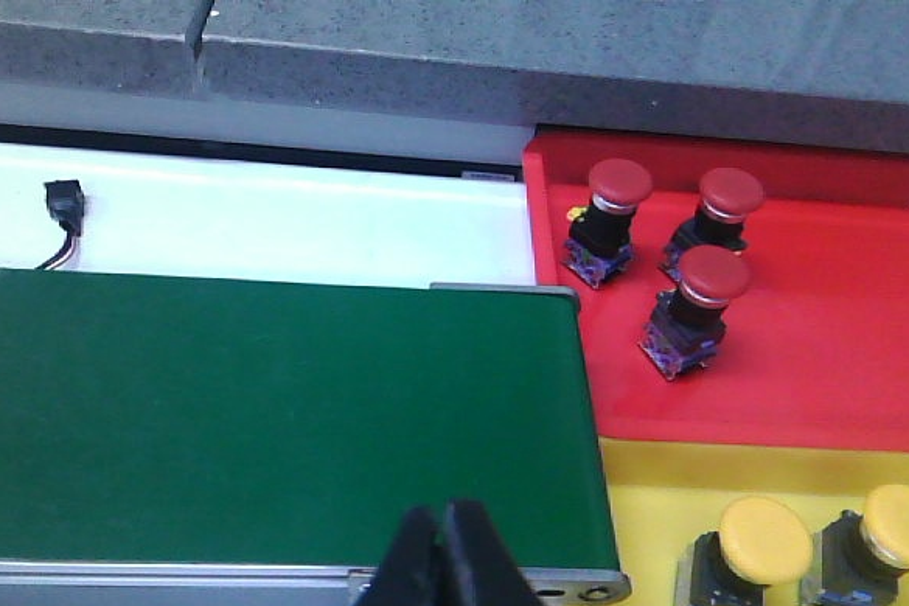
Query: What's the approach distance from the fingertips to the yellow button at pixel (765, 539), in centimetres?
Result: about 16.8 centimetres
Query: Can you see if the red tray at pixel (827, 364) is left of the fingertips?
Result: no
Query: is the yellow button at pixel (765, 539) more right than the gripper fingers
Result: yes
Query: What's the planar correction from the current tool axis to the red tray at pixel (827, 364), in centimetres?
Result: 23.1 centimetres to the right, then 9.9 centimetres down
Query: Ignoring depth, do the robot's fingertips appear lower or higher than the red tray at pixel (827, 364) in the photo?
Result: lower
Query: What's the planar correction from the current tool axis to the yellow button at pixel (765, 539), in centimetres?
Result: 12.7 centimetres to the right, then 10.8 centimetres down
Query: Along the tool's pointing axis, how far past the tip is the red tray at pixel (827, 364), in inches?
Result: about 13.4 inches
